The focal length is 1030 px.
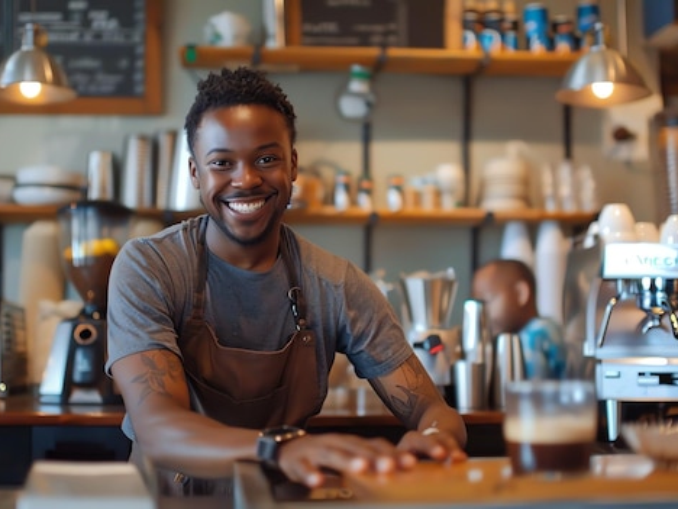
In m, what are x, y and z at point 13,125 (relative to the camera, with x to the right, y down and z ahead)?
(-1.17, -0.46, 3.69)

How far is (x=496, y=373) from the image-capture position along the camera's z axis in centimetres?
317

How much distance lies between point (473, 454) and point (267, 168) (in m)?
1.30

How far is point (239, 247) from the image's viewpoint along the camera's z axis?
6.85 ft

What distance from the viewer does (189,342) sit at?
2006 mm

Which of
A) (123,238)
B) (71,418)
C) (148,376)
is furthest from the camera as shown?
(123,238)

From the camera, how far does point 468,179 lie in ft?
12.6

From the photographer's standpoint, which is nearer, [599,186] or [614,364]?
[614,364]

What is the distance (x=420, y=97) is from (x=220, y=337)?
78.9 inches

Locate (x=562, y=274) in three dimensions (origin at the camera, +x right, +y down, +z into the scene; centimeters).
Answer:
(78, 7, 359)

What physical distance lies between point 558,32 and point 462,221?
768 mm

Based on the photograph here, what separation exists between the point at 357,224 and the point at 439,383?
831 mm

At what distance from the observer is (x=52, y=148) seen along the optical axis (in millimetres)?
3697

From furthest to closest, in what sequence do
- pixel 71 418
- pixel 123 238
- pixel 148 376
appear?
pixel 123 238, pixel 71 418, pixel 148 376

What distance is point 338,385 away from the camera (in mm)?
3315

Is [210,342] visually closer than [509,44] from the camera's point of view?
Yes

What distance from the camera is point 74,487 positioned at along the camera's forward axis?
3.86 ft

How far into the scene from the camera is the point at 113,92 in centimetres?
371

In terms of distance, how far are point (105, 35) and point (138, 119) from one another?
12.9 inches

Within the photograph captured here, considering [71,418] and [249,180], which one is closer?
[249,180]

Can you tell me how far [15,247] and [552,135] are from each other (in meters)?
2.02

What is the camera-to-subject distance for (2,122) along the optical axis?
3684 mm

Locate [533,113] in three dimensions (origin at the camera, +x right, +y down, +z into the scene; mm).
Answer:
(731, -527, 3870)
